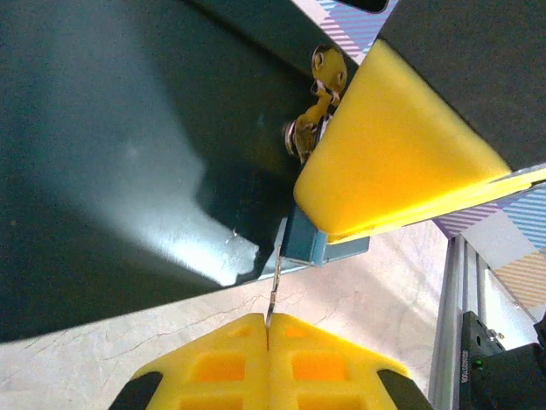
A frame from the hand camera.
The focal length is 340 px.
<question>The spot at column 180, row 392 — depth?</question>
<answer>5.8 cm.</answer>
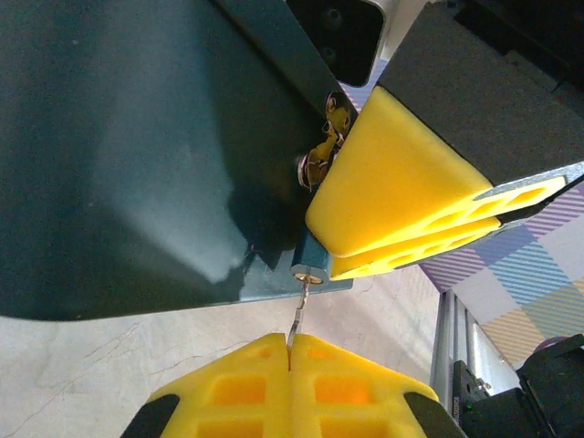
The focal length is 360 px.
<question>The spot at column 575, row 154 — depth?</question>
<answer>7.0 cm.</answer>
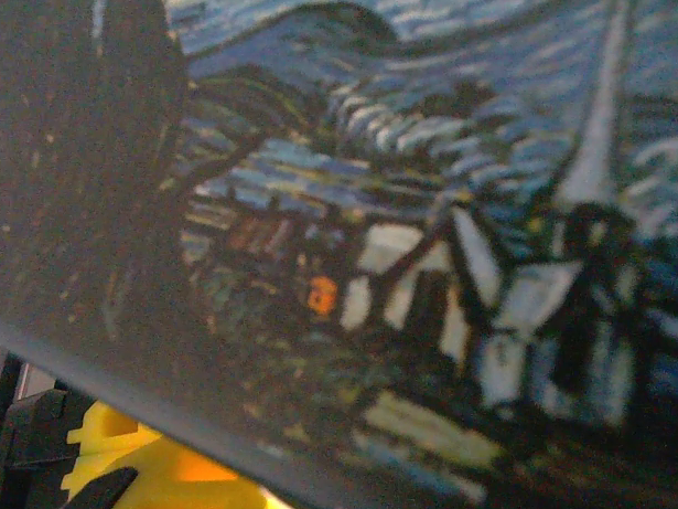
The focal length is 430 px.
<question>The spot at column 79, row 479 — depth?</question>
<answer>10.8 cm.</answer>
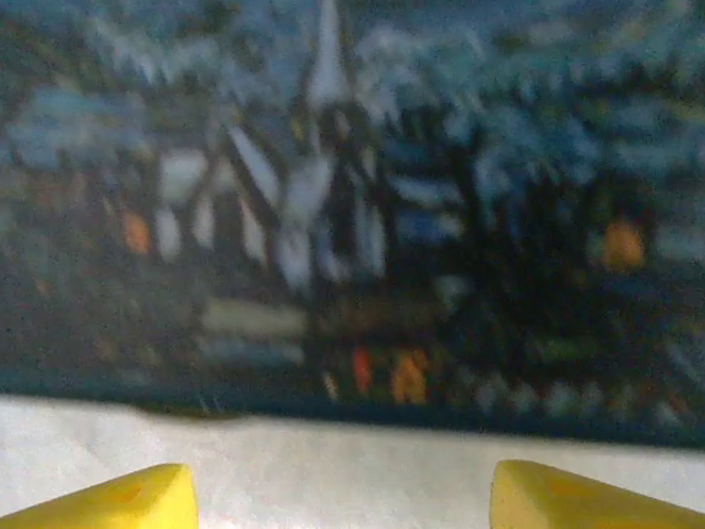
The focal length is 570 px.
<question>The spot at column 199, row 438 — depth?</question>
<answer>12.4 cm.</answer>
